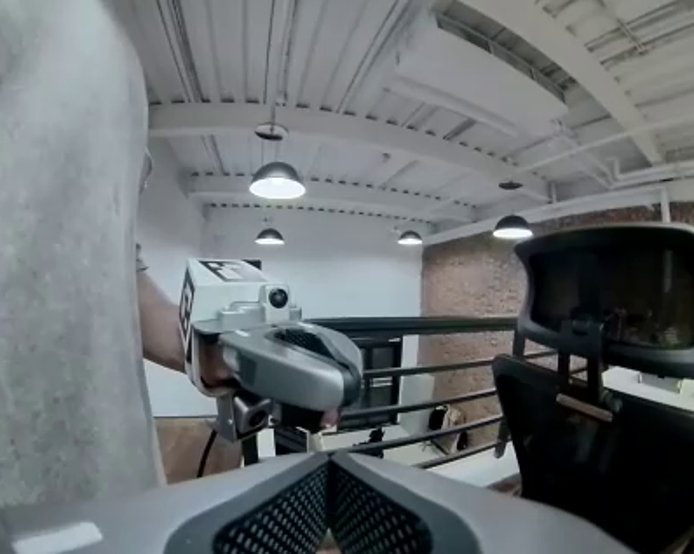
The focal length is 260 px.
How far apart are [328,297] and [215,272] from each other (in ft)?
20.73

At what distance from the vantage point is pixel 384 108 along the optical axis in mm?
2635

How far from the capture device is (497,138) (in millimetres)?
2916

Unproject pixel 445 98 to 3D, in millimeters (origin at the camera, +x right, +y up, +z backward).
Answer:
(819, 1525, -2013)

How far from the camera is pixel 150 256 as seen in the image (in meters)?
2.73

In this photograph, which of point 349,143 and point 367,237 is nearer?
point 349,143

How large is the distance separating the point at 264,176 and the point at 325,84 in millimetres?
1087

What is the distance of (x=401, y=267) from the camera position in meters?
7.12

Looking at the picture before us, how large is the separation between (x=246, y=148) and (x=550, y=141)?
3799 mm

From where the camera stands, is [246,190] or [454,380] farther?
[454,380]

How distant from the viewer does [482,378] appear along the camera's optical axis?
16.304 feet

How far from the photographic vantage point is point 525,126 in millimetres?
2155

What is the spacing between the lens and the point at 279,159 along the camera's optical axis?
3761 millimetres

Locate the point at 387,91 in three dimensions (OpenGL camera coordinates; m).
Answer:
(0.396, 1.796, -2.344)

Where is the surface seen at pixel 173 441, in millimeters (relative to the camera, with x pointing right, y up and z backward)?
(-1341, -1211, -1513)

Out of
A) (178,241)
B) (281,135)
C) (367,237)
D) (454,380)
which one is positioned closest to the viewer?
(281,135)

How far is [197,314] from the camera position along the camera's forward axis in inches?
7.75

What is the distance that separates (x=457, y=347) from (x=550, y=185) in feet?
12.77

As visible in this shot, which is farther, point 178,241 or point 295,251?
point 295,251

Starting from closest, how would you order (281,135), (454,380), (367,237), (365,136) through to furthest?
1. (281,135)
2. (365,136)
3. (454,380)
4. (367,237)

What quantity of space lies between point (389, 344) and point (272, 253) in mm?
4158

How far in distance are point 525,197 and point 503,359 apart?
526.1 cm

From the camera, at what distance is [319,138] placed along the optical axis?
2.73m
